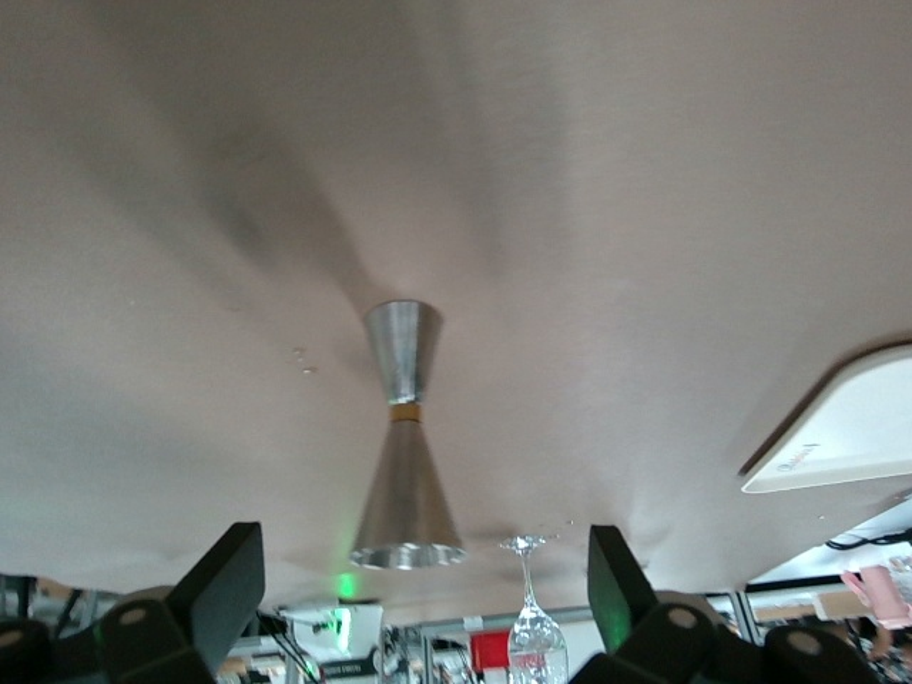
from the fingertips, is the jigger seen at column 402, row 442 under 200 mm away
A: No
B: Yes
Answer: B
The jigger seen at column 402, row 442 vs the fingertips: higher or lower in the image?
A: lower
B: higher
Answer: B
